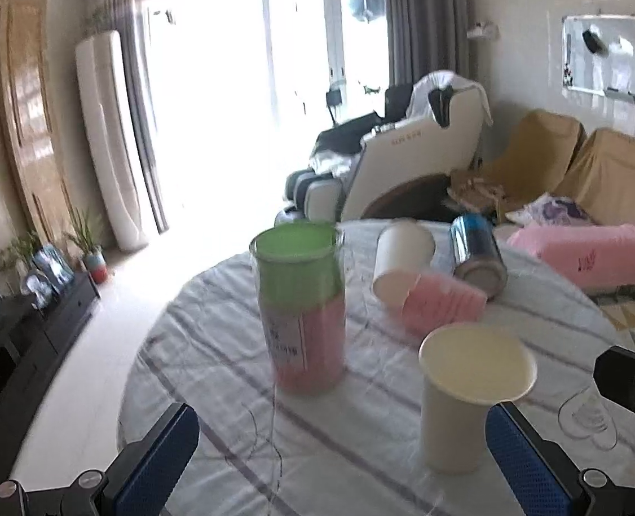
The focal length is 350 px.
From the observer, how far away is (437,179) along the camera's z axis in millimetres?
1858

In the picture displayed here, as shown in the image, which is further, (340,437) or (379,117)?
(379,117)

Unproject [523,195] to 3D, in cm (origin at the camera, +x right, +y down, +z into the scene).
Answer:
(110.8, -37.8, 164.6)

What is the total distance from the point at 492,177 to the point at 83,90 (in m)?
2.752

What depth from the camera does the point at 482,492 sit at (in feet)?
0.553

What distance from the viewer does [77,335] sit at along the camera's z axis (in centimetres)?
148.7

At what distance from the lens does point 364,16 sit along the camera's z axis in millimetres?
2327

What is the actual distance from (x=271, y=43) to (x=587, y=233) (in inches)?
100.77

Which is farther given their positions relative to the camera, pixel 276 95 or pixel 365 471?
pixel 276 95

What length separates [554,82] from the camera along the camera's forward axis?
1430 millimetres

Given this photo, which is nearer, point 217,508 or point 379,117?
point 217,508

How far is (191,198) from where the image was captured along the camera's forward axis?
298.8cm

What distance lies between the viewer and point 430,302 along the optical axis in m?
0.292

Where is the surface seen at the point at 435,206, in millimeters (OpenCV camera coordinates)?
(680, -316, 1943)

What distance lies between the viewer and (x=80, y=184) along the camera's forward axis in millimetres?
2026

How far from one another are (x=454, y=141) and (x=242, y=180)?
1.842 metres

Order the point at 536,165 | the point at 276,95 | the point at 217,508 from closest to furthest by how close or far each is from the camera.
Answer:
the point at 217,508, the point at 536,165, the point at 276,95

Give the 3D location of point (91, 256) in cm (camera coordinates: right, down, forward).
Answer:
(-146.1, -5.7, 190.4)

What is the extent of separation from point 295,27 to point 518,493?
9.846 ft

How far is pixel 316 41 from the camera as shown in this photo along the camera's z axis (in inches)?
95.37

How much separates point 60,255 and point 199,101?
66.69 inches

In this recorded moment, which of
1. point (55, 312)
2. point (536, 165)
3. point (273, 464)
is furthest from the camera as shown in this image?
point (536, 165)

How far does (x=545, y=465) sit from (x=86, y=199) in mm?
2732
